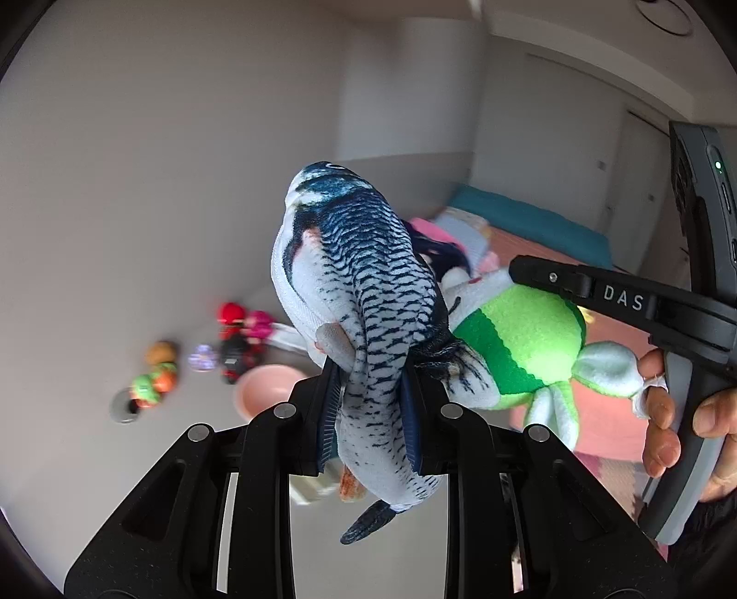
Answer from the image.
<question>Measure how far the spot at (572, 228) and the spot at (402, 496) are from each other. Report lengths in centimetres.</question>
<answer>Straight line: 227.3 cm.</answer>
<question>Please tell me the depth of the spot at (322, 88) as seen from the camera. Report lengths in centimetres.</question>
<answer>Somewhere near 47.1 cm.</answer>
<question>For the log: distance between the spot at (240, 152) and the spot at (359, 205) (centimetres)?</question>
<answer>Close to 37.9 cm.</answer>
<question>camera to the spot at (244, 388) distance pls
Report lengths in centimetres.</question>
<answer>Maybe 31.8 cm.</answer>
